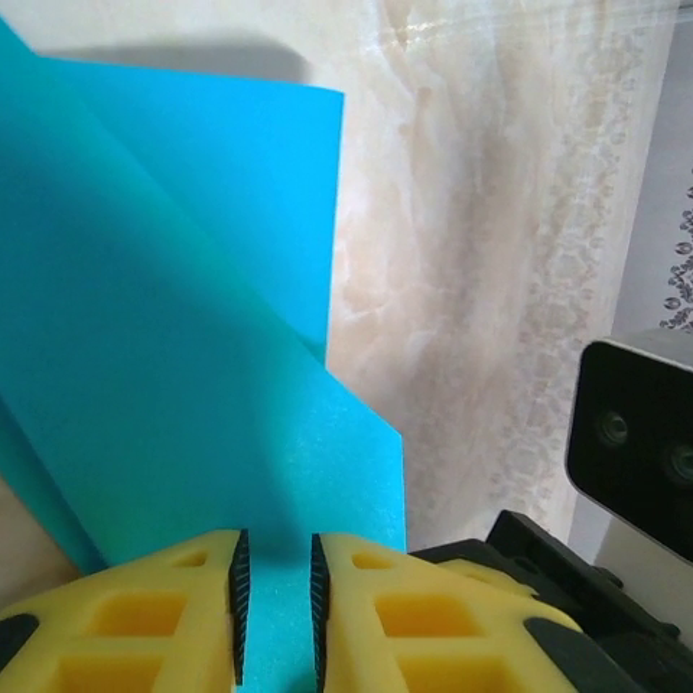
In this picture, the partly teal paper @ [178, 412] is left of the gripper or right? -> left
